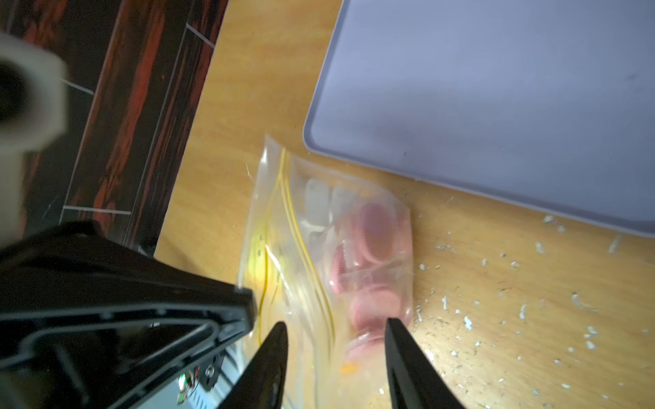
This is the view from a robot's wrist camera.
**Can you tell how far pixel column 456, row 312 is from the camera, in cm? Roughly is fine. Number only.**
22

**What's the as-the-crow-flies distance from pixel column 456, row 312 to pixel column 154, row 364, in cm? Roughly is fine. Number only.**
24

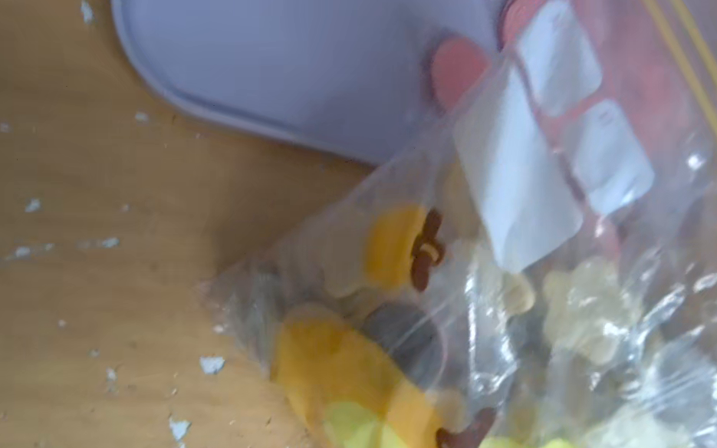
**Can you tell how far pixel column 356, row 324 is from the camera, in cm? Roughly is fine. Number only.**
16

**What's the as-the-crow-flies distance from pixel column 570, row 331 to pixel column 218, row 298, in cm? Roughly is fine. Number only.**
14

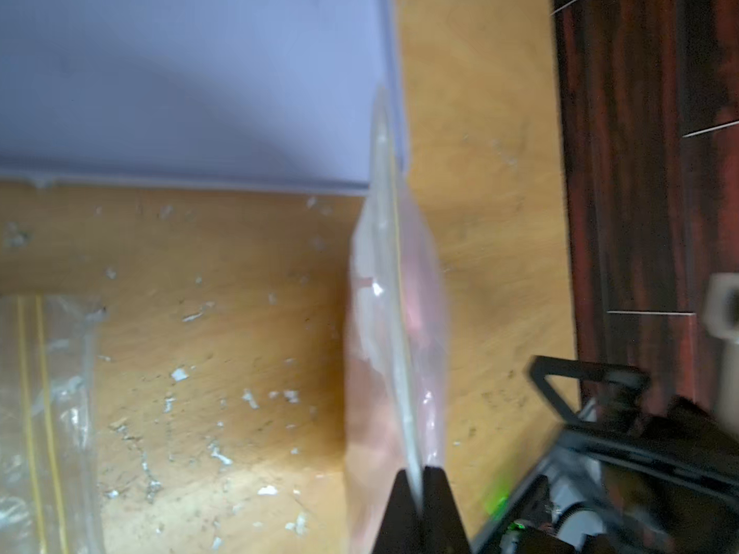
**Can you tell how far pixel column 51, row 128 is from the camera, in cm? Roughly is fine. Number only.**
16

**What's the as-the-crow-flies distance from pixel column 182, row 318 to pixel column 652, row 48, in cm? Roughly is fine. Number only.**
62

